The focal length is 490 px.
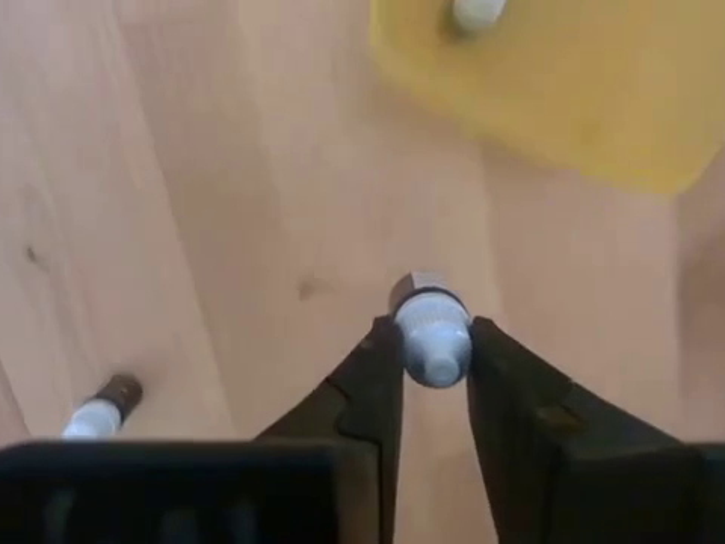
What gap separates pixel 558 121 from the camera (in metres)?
0.217

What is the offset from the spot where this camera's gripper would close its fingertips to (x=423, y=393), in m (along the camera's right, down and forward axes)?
(0.014, 0.041, 0.132)

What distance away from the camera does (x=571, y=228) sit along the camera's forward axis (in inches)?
8.97

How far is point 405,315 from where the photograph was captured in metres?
0.102

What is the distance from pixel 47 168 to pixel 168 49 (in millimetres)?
71

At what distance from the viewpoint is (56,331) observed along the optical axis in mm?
221

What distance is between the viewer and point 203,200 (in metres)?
0.214

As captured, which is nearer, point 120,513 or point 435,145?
point 120,513

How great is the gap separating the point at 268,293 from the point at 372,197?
64mm

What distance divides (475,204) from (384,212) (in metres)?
0.042

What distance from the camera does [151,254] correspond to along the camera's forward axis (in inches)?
8.56

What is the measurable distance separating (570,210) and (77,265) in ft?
0.732

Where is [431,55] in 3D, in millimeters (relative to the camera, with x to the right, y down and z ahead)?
(30, -93, 207)

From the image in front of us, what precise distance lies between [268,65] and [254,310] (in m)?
0.106

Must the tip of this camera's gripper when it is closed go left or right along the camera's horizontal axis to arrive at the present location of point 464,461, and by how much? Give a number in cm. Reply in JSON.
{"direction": "right", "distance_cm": 3.6}

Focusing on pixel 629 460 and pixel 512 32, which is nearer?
pixel 629 460

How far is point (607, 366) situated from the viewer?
244 millimetres

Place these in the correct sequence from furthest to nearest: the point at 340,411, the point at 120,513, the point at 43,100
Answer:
the point at 43,100, the point at 340,411, the point at 120,513

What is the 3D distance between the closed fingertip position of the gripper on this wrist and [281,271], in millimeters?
127

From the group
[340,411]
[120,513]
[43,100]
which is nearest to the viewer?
[120,513]

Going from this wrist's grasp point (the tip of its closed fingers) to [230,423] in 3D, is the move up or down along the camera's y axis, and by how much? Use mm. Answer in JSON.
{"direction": "down", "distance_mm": 53}

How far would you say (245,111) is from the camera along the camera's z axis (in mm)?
208

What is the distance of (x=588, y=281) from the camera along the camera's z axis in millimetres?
234

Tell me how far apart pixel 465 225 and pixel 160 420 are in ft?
0.554

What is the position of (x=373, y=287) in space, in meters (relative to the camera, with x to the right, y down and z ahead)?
(0.006, 0.007, 0.227)

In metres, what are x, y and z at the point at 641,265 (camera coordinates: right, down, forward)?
(0.139, -0.003, 0.234)

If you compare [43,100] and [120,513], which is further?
[43,100]
